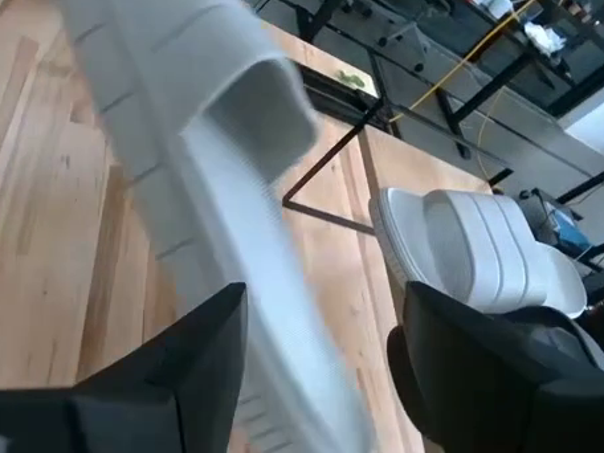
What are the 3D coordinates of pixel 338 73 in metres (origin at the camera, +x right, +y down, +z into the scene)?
(0.067, -0.284, 0.797)

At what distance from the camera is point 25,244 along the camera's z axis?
32.7cm

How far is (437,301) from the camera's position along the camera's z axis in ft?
0.303

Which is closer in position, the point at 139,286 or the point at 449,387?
the point at 449,387

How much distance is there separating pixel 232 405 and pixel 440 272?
26.7cm

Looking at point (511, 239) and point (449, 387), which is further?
point (511, 239)

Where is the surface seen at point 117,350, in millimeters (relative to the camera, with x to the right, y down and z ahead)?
(-143, 96, 325)

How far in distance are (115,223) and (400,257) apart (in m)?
0.251

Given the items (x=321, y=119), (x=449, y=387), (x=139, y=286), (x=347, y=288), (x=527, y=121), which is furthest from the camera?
(x=527, y=121)

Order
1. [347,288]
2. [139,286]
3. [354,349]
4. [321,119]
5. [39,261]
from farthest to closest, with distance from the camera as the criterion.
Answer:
[321,119]
[347,288]
[354,349]
[139,286]
[39,261]

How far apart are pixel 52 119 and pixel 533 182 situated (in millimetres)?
4106

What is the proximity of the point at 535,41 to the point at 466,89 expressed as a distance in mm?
1434

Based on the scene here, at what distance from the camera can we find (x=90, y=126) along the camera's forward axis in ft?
1.382

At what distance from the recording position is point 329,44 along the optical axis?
119.62 inches

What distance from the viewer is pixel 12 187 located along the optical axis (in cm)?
34.5

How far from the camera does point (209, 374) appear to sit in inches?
2.81

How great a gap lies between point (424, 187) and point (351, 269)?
0.495 ft

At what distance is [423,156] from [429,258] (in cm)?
16.9

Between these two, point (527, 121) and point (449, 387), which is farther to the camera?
point (527, 121)

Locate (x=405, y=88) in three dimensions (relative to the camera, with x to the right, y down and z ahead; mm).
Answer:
(823, -1098, 3419)

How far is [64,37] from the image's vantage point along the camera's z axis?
465 mm

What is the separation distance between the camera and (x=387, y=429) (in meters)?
0.433

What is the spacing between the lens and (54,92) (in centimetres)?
41.8
